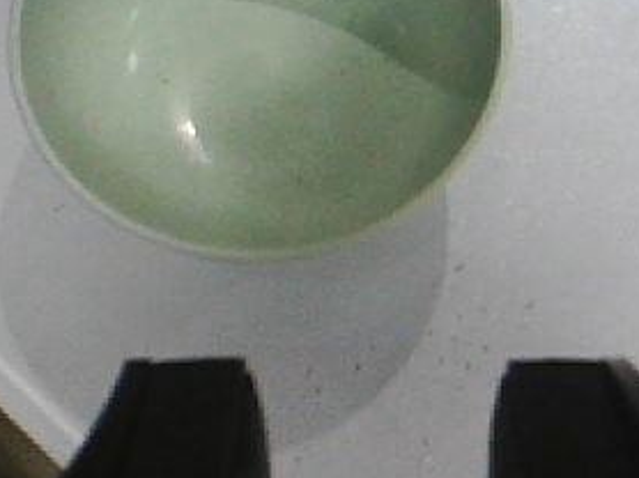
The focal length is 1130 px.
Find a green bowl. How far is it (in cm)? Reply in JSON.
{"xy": [258, 28], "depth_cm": 35.3}
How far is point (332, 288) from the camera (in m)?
0.339
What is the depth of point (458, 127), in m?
0.308
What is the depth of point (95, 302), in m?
0.339
